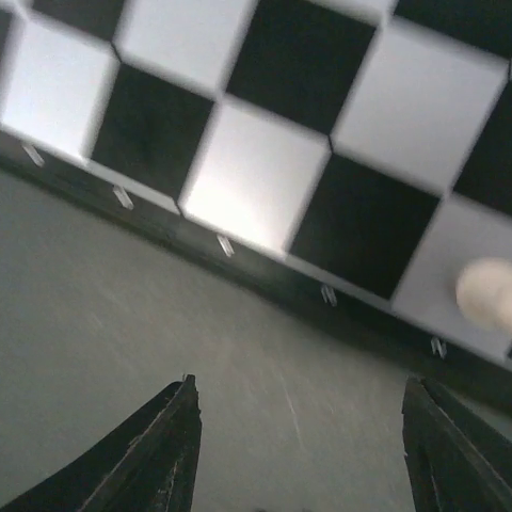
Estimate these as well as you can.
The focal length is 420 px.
<question>Exercise: find the lateral displacement from the fingertips to the glossy checked board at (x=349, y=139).</question>
<answer>Right: 12 mm.</answer>
<question>Advance the TCP 17 mm along its approach direction: would it remain short of the glossy checked board? (Y/N)</question>
<answer>Y.</answer>
<question>I want to point straight at the glossy checked board. In my camera view, up or down?</question>
<answer>Up.</answer>
